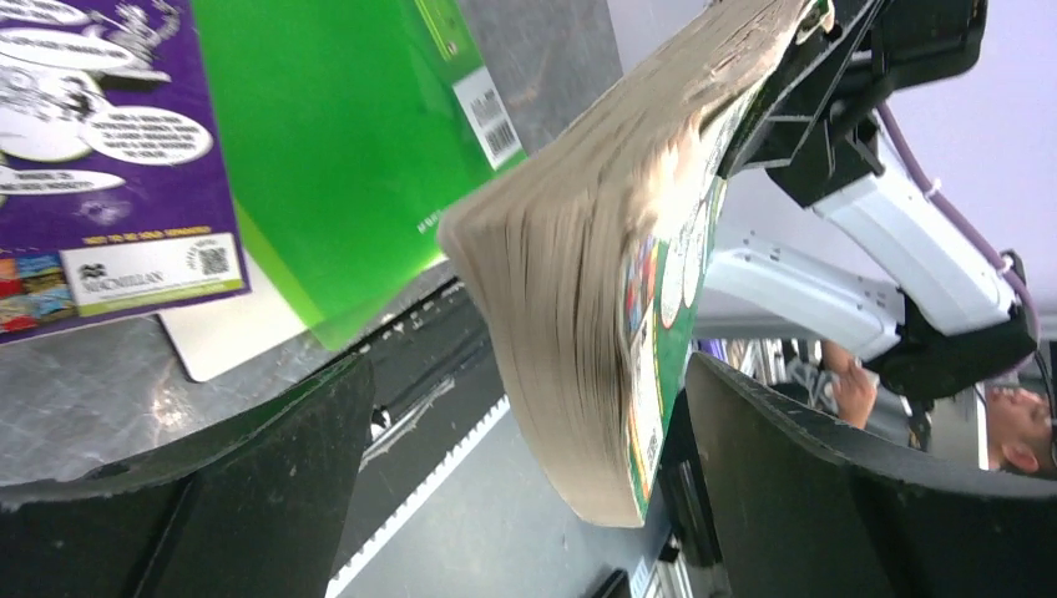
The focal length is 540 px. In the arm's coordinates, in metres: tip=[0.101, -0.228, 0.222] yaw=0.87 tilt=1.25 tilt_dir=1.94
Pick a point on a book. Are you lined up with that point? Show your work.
Book: at (119, 231)
Where the gripper would land if it went straight down: (530, 368)
Error right in the image ≈ -0.040 m
Error up in the image ≈ 0.059 m
Image right, in the arm's axes = (cos(yaw), sin(yaw)) = (cos(0.87), sin(0.87)) = (0.645, 0.764)
Image up, in the arm's axes = (-sin(yaw), cos(yaw)) = (-0.764, 0.645)
Move = error right × image right + error up × image up = -0.040 × (0.645, 0.764) + 0.059 × (-0.764, 0.645) = (-0.071, 0.007) m
Goal = tip + move = (0.101, -0.228) + (-0.071, 0.007) = (0.030, -0.221) m
Distance to move = √((-0.071)² + 0.007²) = 0.071 m
Lined up (within 0.02 m)? 0.071 ≥ 0.02, so no
